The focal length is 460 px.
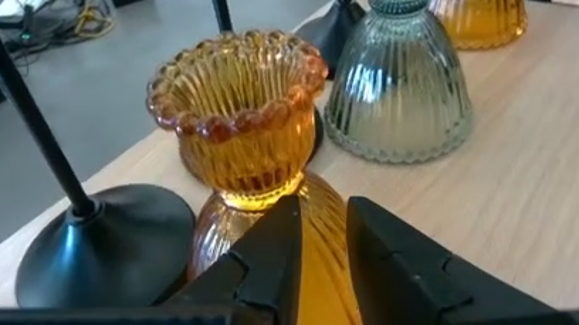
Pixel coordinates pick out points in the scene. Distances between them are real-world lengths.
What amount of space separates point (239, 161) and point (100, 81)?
7.957ft

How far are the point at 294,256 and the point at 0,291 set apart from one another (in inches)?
5.76

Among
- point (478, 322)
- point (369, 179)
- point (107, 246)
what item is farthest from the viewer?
point (369, 179)

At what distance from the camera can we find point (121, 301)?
151 millimetres

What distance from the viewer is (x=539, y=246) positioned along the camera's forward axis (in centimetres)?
16.1

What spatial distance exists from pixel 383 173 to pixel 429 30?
61 mm

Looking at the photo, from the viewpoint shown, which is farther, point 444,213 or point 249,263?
point 444,213

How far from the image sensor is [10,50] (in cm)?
258.8

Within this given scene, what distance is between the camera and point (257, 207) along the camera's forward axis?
0.373ft

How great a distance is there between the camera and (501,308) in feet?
0.194

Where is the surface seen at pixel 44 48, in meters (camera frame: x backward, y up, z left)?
(-2.651, 0.673, 1.453)

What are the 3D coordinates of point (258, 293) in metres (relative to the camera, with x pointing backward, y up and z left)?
(-0.064, -0.018, 0.004)

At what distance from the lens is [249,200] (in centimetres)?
11.0

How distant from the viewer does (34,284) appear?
157 millimetres

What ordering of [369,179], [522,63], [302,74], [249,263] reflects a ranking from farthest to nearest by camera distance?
1. [522,63]
2. [369,179]
3. [302,74]
4. [249,263]

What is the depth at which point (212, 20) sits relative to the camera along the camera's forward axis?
2630mm

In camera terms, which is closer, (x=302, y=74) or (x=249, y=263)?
(x=249, y=263)

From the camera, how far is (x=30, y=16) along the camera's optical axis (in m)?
2.750

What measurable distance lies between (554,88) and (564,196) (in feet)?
0.233

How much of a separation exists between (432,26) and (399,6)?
0.79 inches

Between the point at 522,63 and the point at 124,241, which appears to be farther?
the point at 522,63

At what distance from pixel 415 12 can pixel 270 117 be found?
0.106 metres

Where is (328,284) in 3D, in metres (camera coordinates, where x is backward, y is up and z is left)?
(-0.118, -0.031, -0.010)
